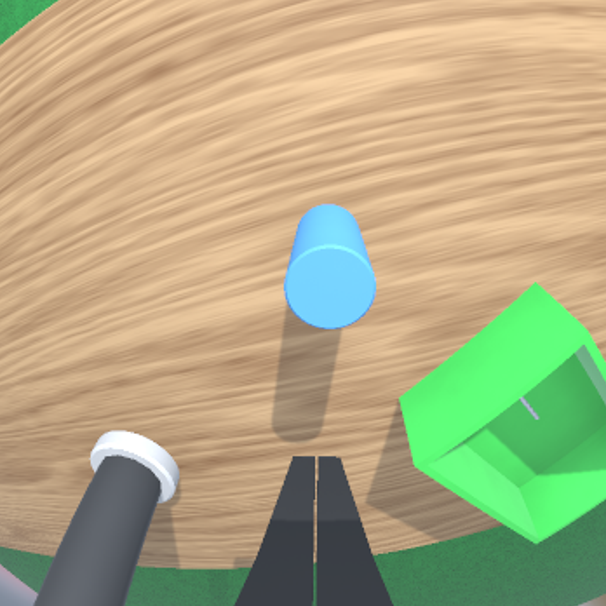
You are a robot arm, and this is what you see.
(1) would 90 mm of forward travel leave the gripper short of the spot at (237, 523)
[a] No [b] Yes
Solution: [b] Yes
(2) In the wrist camera image, does the gripper need to move up or down to point straight at the cylinder?
[a] up [b] down
Solution: [a] up
(3) Tell me if the bin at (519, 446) is further right than the fingers.
[a] No [b] Yes
Solution: [b] Yes
(4) Could you work out how far sideways the hand must move to line up with the cylinder? No need to be exact.
Solution: 5 mm right
(5) What depth does the camera see the cylinder at?
[a] 159 mm [b] 290 mm
Solution: [a] 159 mm
(6) how far is the bin in front of gripper along the direction its pointing
[a] 33 mm [b] 71 mm [c] 16 mm [d] 152 mm
Solution: [d] 152 mm
(7) What is the projected distance from the fingertips to the spot at (148, 335) along the approach direction?
[a] 162 mm [b] 37 mm [c] 339 mm [d] 77 mm
Solution: [a] 162 mm
(8) If we only count the gripper's forward direction, how far is the spot at (352, 293) from the fingertips?
[a] 42 mm [b] 78 mm
Solution: [b] 78 mm
